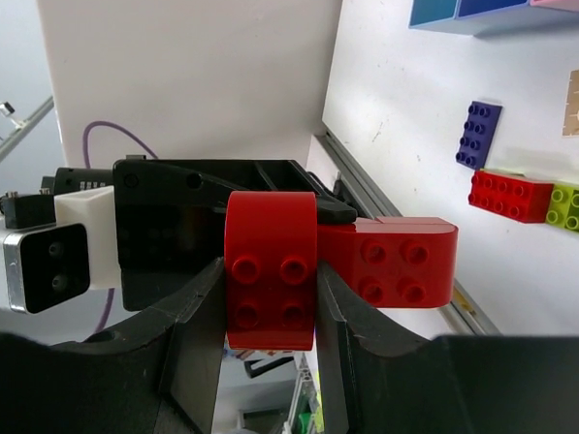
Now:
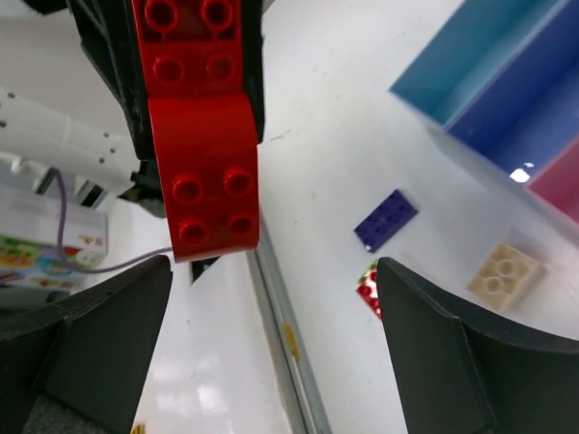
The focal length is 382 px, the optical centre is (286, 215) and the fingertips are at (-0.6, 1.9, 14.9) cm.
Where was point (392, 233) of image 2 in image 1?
[489, 142]
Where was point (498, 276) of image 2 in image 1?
out of view
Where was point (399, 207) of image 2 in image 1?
[480, 114]
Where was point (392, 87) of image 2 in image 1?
[410, 24]
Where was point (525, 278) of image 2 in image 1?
out of view
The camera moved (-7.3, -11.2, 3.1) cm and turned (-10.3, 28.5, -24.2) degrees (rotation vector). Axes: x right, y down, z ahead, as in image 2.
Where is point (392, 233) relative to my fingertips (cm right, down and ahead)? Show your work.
In image 1: (489, 142)
Lens distortion: small
With the camera's turn undone = (489, 142) rotated by (10.3, -28.5, 24.2) degrees = (314, 128)
Disparity in y = 128 - 233 = -105 px
Pixels from centre = 128 - 215 = -87 px
Depth = (focal length * move down - pixels from centre * move ahead) / disparity = (382 * (-11.2) - (-87) * 3.1) / (-105) = (-4278.4 - (-269.7)) / (-105) = -4008.7 / (-105) = 38.2 cm
Right of the camera = (x - centre x) * depth / focal length = (392 - 286) * 38.2 / 382 = 10.6 cm
Down from the camera = (y - centre y) * depth / focal length = (233 - 215) * 38.2 / 382 = 1.8 cm
Offset = (right, down, depth) - fingertips = (10.6, 1.8, 38.2) - (-0.6, 1.9, 14.9) = (11.2, -0.1, 23.3) cm
Would closing now pinch that exact spot? no
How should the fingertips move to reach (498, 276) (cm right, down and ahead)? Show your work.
In image 1: out of view, so can't triangulate
Depth ~ 28.4 cm
Right of the camera ~ 15.9 cm
Down from the camera ~ 4.6 cm
Offset = (right, down, depth) - fingertips = (15.9, 4.6, 28.4) - (-0.6, 1.9, 14.9) = (16.5, 2.7, 13.5) cm
Would closing now pinch that exact spot? no
